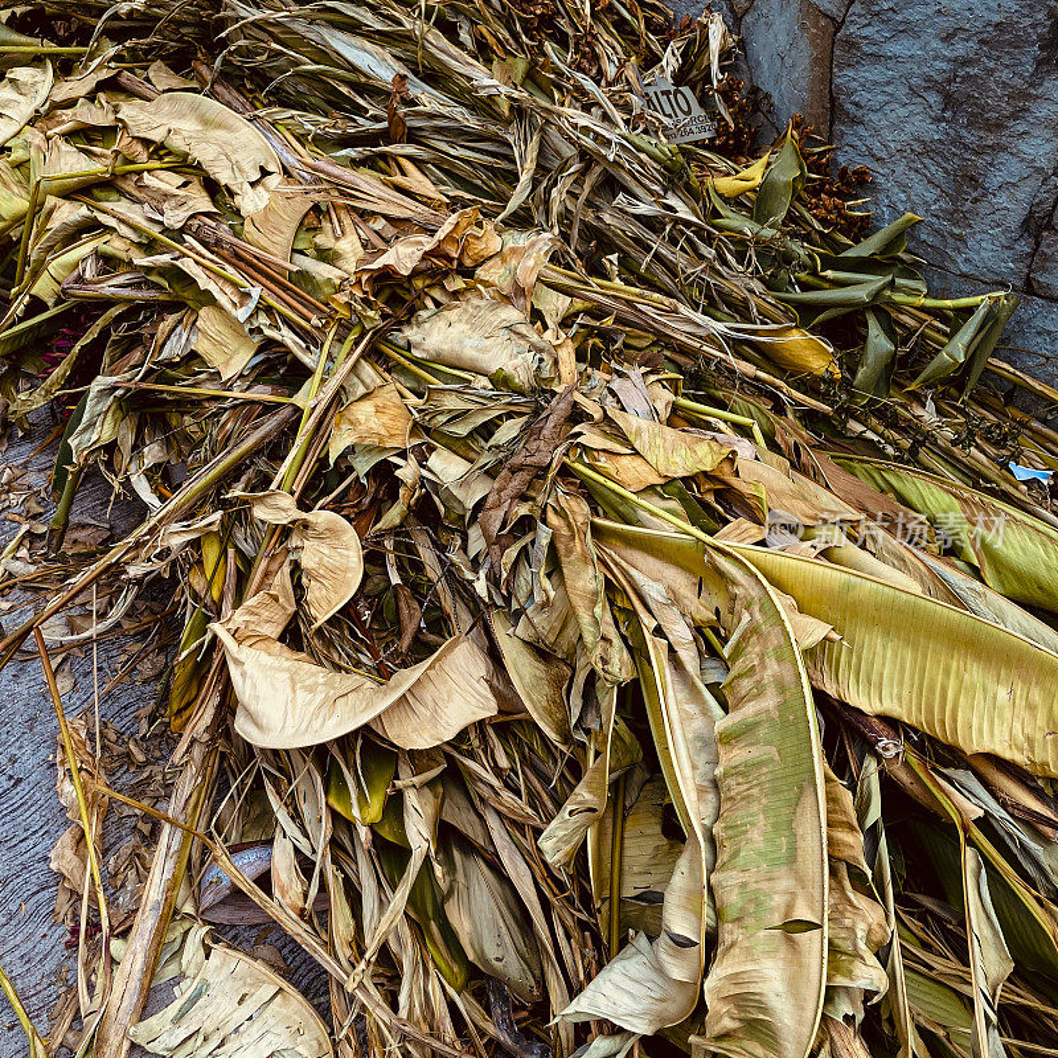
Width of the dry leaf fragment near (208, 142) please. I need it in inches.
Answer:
3.3 inches.
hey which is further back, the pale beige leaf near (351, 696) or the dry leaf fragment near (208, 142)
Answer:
The dry leaf fragment.
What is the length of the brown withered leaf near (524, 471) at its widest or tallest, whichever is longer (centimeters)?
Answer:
20.9 centimeters.
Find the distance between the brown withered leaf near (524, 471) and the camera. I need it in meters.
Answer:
1.258 meters.
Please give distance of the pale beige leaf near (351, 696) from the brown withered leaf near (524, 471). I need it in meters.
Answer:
0.316 meters.
